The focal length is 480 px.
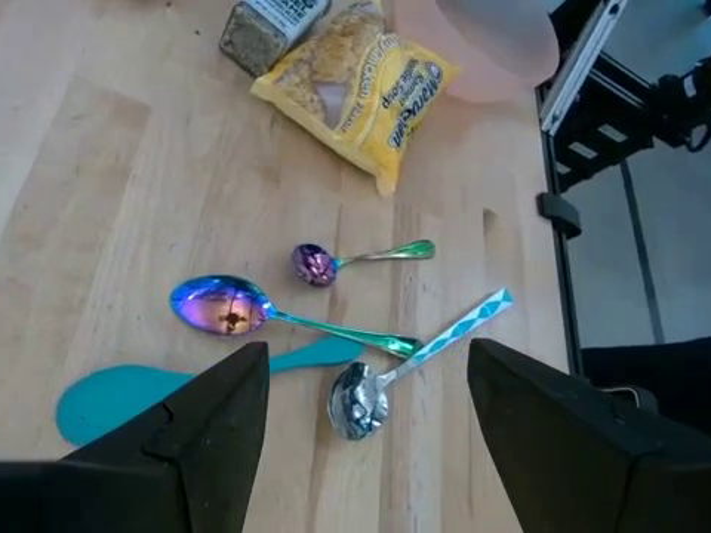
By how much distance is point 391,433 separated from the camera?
30.5cm

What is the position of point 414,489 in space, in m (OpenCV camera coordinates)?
(0.036, 0.138, 0.298)

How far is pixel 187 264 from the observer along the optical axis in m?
0.274

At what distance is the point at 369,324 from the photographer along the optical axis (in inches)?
12.84

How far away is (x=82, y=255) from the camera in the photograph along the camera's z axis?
0.245 m

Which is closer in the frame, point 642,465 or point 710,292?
point 642,465

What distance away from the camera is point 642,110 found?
655 mm

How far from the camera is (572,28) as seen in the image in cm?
54.4

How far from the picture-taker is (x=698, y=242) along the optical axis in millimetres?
2607

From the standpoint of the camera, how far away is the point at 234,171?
1.031 ft

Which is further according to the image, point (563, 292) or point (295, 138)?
point (563, 292)

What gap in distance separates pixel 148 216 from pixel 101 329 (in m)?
0.071

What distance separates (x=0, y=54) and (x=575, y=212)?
19.30 inches

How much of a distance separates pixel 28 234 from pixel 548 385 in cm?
25.5

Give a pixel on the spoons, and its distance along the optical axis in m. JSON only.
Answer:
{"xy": [224, 305], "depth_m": 0.263}

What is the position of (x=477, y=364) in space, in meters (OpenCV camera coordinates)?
(0.026, 0.021, 0.103)

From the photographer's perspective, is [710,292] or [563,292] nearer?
[563,292]

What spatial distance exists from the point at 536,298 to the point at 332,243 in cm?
20.3
